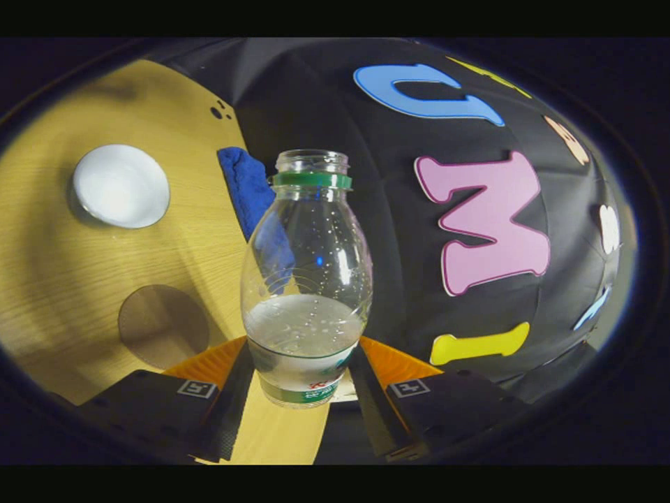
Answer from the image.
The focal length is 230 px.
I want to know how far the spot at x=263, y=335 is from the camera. 9.6 cm
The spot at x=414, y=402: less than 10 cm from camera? yep
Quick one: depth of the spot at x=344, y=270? 9.6 cm
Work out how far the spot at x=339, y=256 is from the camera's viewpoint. 9.5 cm
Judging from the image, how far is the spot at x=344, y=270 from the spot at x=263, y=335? 5.1 cm
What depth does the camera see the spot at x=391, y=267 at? 60.3 cm
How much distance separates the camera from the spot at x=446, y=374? 8.2 cm
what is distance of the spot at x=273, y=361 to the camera 10.0 cm
